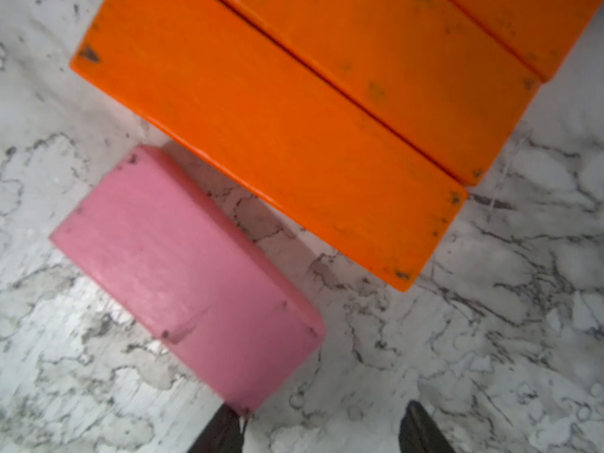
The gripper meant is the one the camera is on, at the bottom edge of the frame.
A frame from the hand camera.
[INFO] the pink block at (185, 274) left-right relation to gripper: Left
